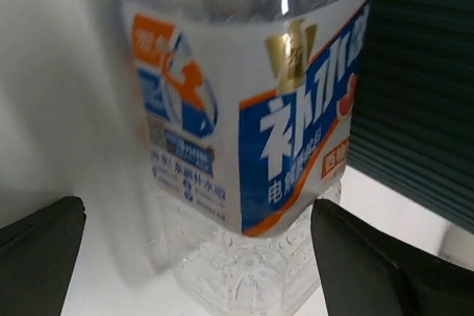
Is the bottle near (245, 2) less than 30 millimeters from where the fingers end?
nope

